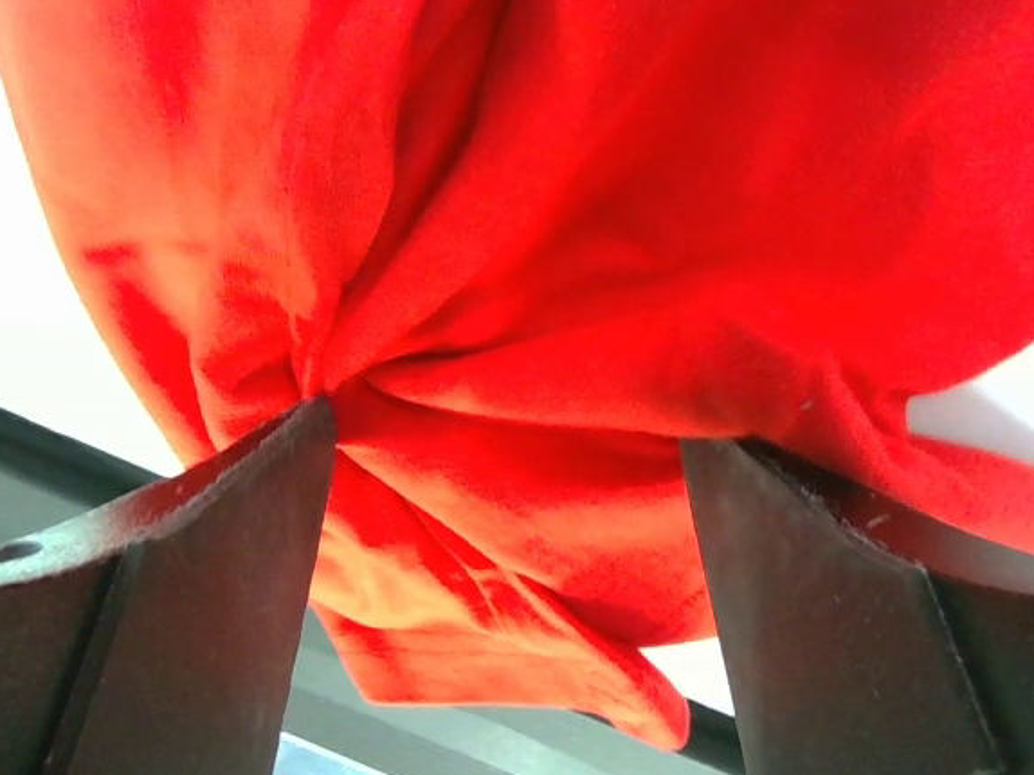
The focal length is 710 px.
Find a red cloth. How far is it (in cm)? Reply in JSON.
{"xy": [559, 217], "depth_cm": 11.9}
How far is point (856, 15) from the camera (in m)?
0.095
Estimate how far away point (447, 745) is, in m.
0.252
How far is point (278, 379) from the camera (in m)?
0.150
